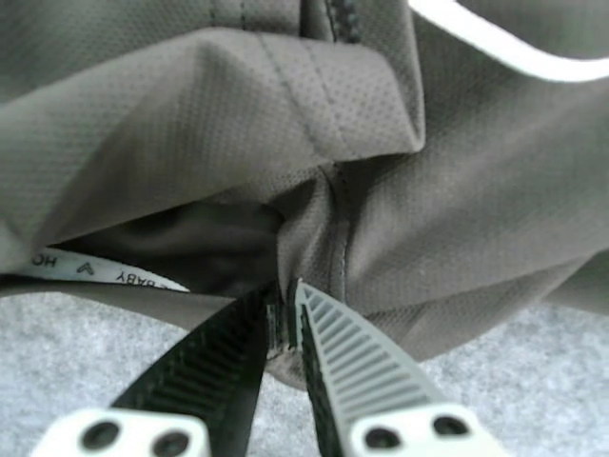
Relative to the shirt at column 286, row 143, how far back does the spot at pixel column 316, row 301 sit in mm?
About 29 mm
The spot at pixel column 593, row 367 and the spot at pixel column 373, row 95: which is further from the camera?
The spot at pixel column 593, row 367
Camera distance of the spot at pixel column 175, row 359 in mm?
About 92 mm
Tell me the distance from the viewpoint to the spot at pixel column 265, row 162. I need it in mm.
About 92 mm
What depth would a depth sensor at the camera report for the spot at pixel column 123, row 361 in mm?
About 147 mm
